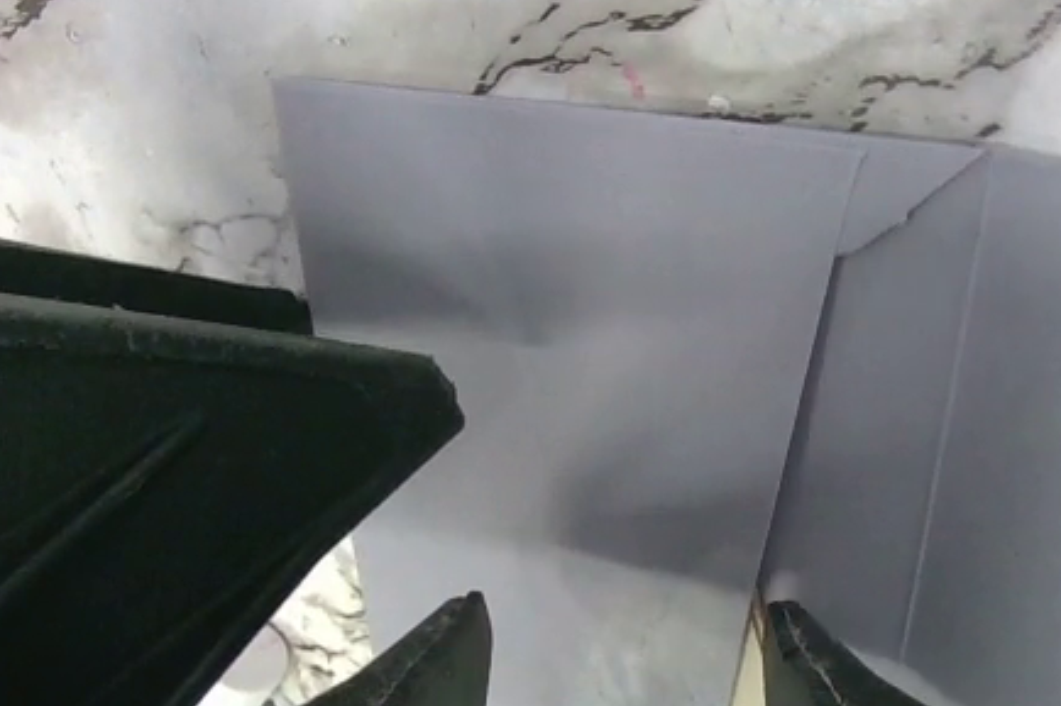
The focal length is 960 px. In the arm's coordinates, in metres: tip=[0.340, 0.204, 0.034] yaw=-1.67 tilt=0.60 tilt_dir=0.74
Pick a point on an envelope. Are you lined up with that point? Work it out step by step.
Envelope: pixel (834, 370)
Spot straight below the gripper: (675, 566)
Error right in the image ≈ 0.025 m
Error up in the image ≈ 0.040 m
Image right, in the arm's axes = (cos(yaw), sin(yaw)) = (cos(-1.67), sin(-1.67)) = (-0.099, -0.995)
Image up, in the arm's axes = (-sin(yaw), cos(yaw)) = (0.995, -0.099)
Move = error right · image right + error up · image up = 0.025 · (-0.099, -0.995) + 0.040 · (0.995, -0.099) = (0.037, -0.029) m
New position = tip + move = (0.340, 0.204) + (0.037, -0.029) = (0.377, 0.175) m
Distance to move = √(0.037² + (-0.029)²) = 0.047 m
Lined up (within 0.02 m)? 0.047 ≥ 0.02, so no
